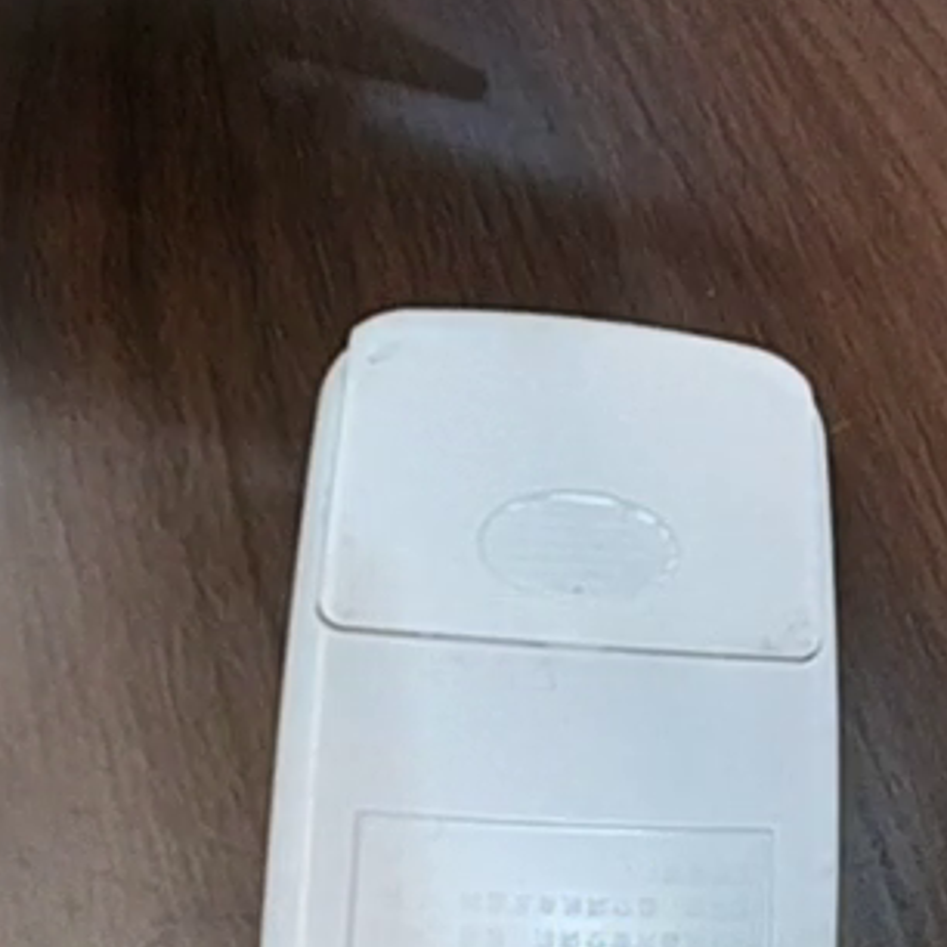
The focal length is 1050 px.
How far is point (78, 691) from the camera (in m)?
0.111
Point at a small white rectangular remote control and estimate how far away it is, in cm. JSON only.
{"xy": [552, 929], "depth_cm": 8.4}
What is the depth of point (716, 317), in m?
0.135
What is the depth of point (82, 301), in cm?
12.6
